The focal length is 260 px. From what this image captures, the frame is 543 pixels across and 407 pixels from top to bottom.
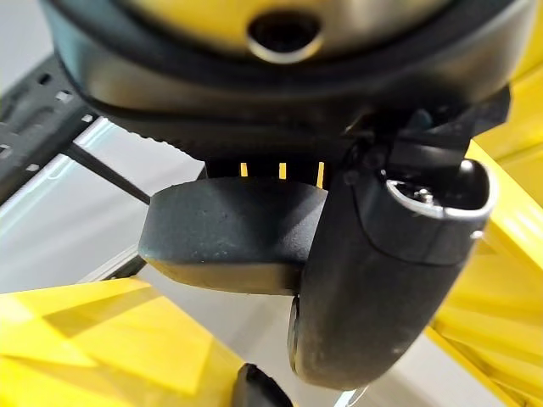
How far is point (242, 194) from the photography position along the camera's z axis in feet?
0.29

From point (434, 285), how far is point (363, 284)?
1.7 cm

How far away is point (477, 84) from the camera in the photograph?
4.8cm

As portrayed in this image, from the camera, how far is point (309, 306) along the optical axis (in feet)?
0.25

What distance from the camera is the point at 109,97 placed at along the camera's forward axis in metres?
0.06

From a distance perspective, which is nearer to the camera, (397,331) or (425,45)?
(425,45)

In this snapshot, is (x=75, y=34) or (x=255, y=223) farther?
(x=255, y=223)

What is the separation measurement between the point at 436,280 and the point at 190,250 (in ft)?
0.24

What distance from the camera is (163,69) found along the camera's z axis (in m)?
0.05

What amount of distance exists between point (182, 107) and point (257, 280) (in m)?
0.06

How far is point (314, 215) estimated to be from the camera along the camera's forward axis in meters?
0.09

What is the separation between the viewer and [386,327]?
7.0cm

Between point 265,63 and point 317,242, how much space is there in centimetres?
4.5

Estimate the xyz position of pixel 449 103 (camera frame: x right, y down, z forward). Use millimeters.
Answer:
(33, -23, 51)

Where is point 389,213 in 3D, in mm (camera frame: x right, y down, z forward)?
(23, -1, 55)

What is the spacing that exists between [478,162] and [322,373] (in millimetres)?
78

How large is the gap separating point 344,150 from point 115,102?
5.4 cm

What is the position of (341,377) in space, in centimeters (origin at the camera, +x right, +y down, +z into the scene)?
(1.9, 5.4, 8.6)

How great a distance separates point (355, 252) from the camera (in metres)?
0.06

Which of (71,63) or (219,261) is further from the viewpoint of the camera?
(219,261)

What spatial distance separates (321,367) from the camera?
85mm
